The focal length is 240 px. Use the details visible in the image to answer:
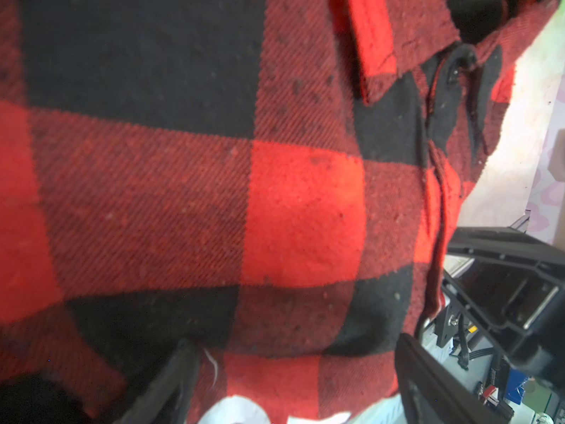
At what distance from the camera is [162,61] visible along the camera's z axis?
58 mm

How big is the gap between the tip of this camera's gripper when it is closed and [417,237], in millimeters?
70

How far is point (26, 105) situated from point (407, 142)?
0.106 meters

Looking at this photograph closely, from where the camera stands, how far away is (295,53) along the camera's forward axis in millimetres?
65

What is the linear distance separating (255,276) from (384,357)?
74mm

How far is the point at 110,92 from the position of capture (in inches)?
2.21

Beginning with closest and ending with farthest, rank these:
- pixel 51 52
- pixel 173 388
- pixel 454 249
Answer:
pixel 51 52, pixel 173 388, pixel 454 249

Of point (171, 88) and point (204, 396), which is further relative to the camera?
point (204, 396)

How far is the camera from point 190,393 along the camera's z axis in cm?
8.9

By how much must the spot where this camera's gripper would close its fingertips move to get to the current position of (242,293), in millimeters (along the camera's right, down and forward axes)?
(-18, -23, -7)

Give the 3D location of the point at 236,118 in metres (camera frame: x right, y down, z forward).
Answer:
(-0.012, -0.024, 0.066)

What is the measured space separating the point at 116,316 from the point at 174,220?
34 millimetres

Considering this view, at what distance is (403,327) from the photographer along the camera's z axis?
110 millimetres

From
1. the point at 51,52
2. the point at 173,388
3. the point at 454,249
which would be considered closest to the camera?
the point at 51,52

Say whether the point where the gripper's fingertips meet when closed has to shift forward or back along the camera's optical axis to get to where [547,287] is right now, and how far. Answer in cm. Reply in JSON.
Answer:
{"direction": "forward", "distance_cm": 3.5}

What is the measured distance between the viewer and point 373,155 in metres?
0.084

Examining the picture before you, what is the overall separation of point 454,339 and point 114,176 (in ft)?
1.253

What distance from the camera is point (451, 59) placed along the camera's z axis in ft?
0.286

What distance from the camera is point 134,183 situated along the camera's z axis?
0.206 feet

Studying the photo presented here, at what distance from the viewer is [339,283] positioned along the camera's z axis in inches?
3.83

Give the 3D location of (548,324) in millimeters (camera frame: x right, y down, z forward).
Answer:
(154, 60, 129)

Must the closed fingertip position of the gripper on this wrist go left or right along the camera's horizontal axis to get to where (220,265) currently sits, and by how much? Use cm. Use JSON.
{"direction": "left", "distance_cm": 2.5}

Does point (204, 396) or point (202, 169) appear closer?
point (202, 169)

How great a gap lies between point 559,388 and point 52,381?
229 millimetres

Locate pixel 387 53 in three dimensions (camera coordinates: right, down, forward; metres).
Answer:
(0.032, -0.045, 0.071)

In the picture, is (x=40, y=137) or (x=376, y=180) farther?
(x=376, y=180)
